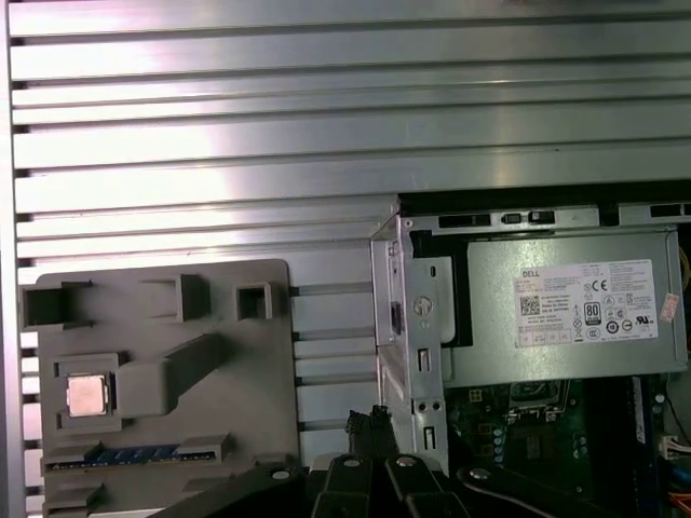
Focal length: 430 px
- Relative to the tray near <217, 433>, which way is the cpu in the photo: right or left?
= left
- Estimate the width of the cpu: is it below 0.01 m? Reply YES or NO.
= NO.
